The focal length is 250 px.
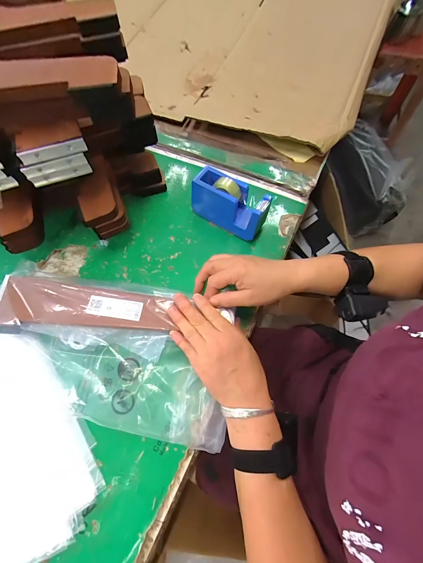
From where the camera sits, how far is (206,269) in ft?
1.218

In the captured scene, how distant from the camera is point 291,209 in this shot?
0.516m

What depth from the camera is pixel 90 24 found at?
1.089 ft

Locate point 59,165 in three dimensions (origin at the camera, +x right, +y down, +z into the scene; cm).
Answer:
(-19.7, -14.9, 32.3)

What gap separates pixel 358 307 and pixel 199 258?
0.832 feet

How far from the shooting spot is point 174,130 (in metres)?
0.573

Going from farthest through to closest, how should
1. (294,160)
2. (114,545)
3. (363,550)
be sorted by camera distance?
(294,160)
(114,545)
(363,550)

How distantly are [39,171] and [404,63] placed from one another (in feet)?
5.737

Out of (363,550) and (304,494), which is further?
(304,494)

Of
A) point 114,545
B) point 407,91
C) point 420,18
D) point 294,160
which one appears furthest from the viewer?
point 407,91

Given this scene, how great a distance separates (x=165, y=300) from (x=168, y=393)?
13.3 cm

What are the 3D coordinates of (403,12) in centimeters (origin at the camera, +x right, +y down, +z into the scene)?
(72.4, -102.1, 106.6)

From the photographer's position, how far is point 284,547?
23.6 centimetres

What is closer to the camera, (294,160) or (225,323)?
(225,323)

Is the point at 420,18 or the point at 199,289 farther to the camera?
the point at 420,18

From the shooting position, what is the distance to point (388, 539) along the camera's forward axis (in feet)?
0.611

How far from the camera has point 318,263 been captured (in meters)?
0.358

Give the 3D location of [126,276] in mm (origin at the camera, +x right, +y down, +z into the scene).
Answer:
(-151, -7, 433)

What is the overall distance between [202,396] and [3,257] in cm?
43.1

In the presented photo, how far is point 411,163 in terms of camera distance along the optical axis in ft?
3.910

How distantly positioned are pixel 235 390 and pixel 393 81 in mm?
2144

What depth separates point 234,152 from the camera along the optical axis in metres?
0.546

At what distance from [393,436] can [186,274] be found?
0.330 m
